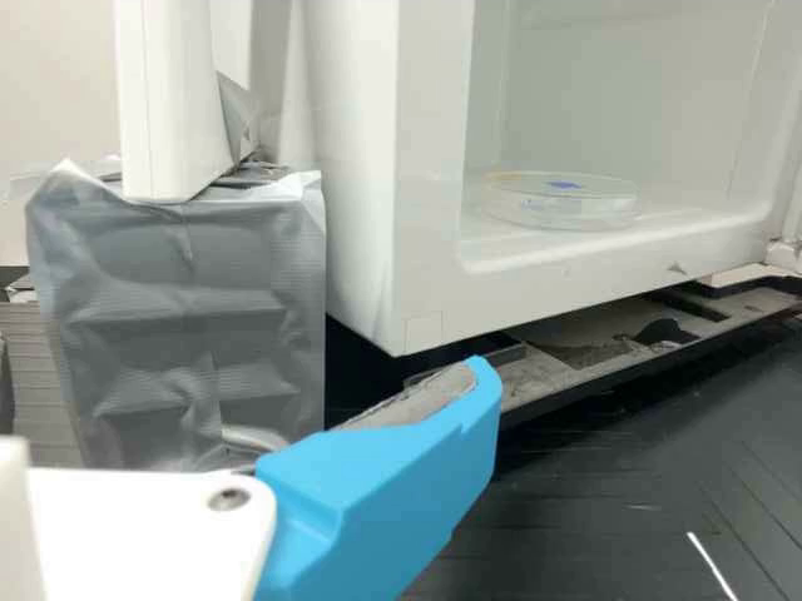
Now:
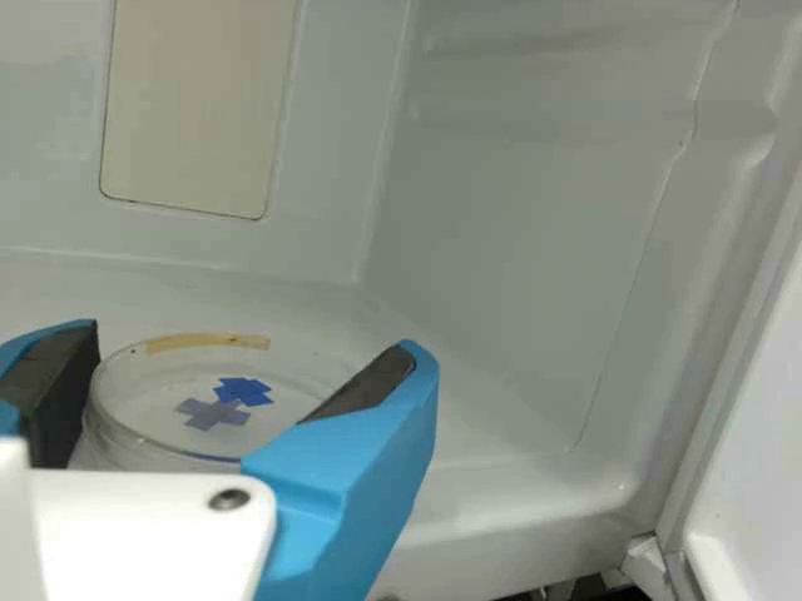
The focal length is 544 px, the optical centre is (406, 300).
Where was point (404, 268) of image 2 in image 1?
[554, 150]
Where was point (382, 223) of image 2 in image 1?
[524, 126]
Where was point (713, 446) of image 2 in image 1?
out of view
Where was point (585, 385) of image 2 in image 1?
[726, 165]
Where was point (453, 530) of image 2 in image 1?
[696, 225]
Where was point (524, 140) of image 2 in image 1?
[647, 36]
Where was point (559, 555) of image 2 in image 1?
[738, 246]
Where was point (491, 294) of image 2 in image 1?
[641, 140]
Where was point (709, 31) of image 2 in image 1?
out of view
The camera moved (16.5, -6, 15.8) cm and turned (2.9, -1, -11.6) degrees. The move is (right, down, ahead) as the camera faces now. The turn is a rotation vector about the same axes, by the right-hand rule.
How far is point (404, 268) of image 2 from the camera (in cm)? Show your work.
In image 1: (554, 150)
Lens distortion: small
With the camera's turn undone = (554, 150) rotated by (-2.9, 1, 11.6) degrees = (587, 212)
Shift in x = 587 - 404 = 183 px
Pixels from centre = 587 - 406 = 181 px
Depth = (focal length * move right - pixels from centre * move ahead) / shift = (544 * 16.5 - 181 * 15.8) / 183 = (8976 - 2859.8) / 183 = 6116.2 / 183 = 33.4 cm
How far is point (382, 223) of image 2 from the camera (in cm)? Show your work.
In image 1: (524, 126)
Lens distortion: small
With the camera's turn undone = (524, 126) rotated by (-2.9, 1, 11.6) degrees = (562, 183)
Shift in x = 562 - 382 = 180 px
Pixels from centre = 562 - 406 = 156 px
Depth = (focal length * move right - pixels from centre * move ahead) / shift = (544 * 16.5 - 156 * 15.8) / 180 = (8976 - 2464.8) / 180 = 6511.2 / 180 = 36.2 cm
